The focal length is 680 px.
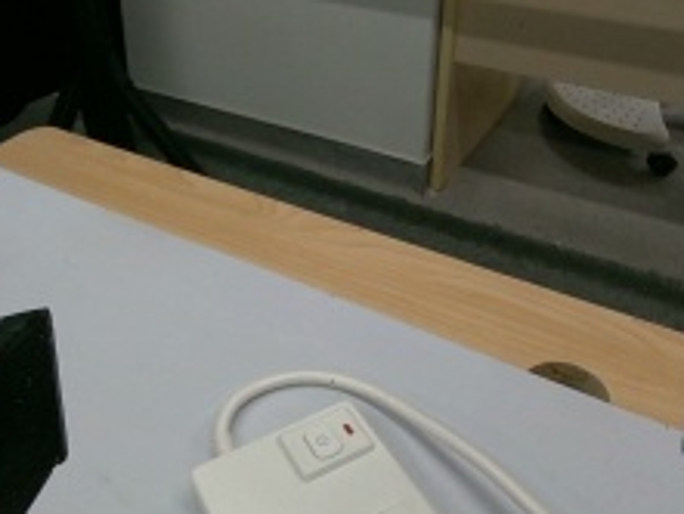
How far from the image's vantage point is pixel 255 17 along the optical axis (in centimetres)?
161.4

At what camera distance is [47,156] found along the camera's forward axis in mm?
614

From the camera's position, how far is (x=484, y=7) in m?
1.372

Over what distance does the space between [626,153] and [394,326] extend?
161.8cm

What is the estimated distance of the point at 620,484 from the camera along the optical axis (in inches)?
12.62

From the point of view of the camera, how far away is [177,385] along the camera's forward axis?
37.1cm

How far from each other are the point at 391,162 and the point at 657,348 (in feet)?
4.198

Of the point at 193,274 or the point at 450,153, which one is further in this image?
the point at 450,153

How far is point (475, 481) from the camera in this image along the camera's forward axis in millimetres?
322

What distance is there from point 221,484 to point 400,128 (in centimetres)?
137.8

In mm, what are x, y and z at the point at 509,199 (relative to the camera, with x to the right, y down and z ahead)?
(403, -137, 1658)

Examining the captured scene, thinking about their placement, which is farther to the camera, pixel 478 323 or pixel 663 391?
pixel 478 323

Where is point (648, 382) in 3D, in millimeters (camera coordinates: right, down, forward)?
(180, 74, 399)

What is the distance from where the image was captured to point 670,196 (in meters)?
1.656

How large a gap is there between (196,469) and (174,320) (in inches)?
5.15

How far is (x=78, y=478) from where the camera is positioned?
323 mm

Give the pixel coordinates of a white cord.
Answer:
(471,453)

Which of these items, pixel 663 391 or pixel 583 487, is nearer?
pixel 583 487
